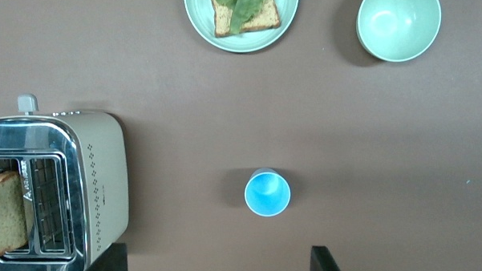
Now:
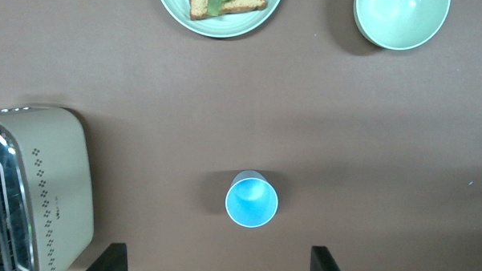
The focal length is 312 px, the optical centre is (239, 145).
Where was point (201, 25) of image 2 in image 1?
[224, 41]
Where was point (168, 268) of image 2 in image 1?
[192, 255]
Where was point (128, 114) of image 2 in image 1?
[160, 118]
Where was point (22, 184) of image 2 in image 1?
[80, 173]
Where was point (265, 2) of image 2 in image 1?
[279, 21]
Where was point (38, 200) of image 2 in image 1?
[91, 187]
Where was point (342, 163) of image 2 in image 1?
[348, 162]
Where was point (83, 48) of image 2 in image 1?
[124, 62]
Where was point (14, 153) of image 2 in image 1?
[75, 147]
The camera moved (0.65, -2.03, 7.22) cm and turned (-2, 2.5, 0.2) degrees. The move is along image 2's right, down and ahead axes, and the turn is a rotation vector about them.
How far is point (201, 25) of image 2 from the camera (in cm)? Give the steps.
Same point in image 1: (224, 41)
Lens distortion: small
With the camera's turn undone = (224, 41) rotated by (2, -2.5, -0.2) degrees = (210, 28)
Shift in x = 210 − 201 = 9 px, too small to triangulate
Depth ≈ 47.8 cm
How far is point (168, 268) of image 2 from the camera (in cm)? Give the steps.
Same point in image 1: (192, 255)
Lens distortion: small
With the camera's turn undone = (192, 255) rotated by (2, -2.5, -0.2) degrees = (179, 244)
Shift in y = 244 − 268 = -24 px
Pixels from centre = 244 − 145 = 99 px
Depth = (focal length × move down − pixels from centre × move ahead) ÷ shift = (312 × (-2.03) − 99 × 7.22) ÷ (-24) = (-633.36 − 714.78) ÷ (-24) = -1348.14 ÷ (-24) = 56.2 cm
